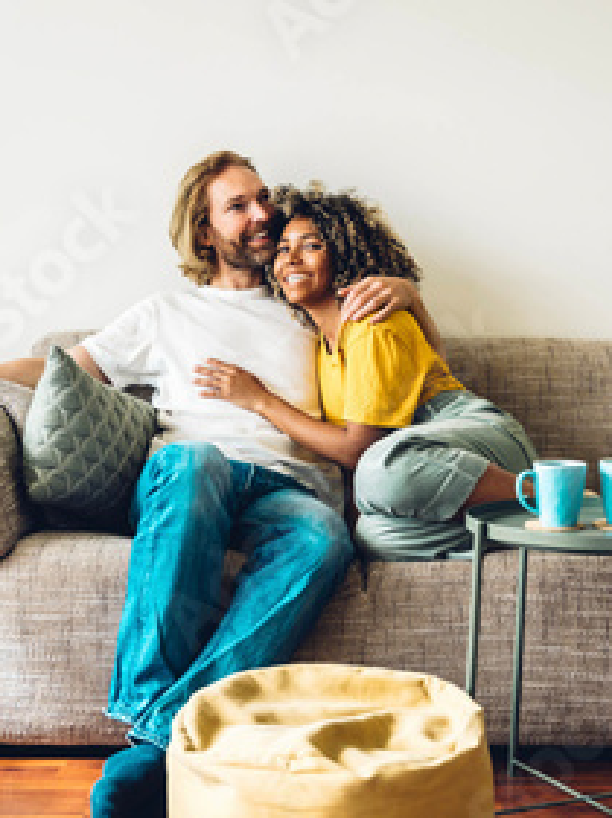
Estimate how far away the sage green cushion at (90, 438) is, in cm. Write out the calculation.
Endpoints: (102, 382), (63, 518)
True span ≈ 24.6 cm
Apparent span = sqrt((102 - 63)^2 + (518 - 382)^2) = 141 px
Focal length ≈ 1230 px
Depth = focal length * true span / apparent span = 1230 * 24.6 / 141 = 214.6 cm
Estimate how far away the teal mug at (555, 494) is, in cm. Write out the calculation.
Endpoints: (514, 491), (586, 491)
True span ≈ 10.2 cm
Apparent span = 586 - 514 = 72 px
Depth = focal length * true span / apparent span = 1230 * 10.2 / 72 = 174.2 cm
